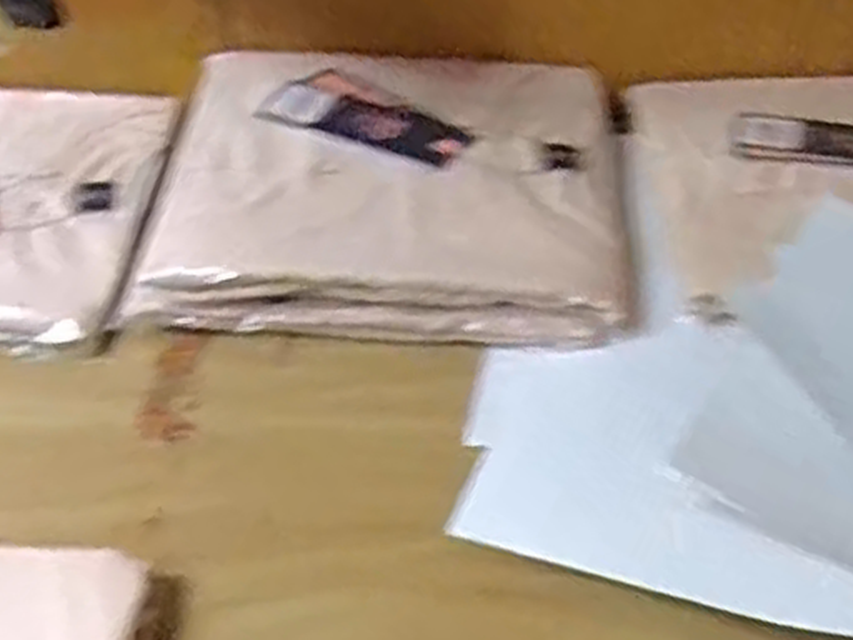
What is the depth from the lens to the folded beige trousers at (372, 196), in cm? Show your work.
Edge pixels: (133, 264), (633, 287)
Actual size across the view ≈ 29.6 cm
Size in the image = √((633 − 133)² + (287 − 264)²) = 501 px
Focal length ≈ 1050 px
Depth = focal length × actual size ÷ size in the image = 1050 × 29.6 ÷ 501 = 62.0 cm
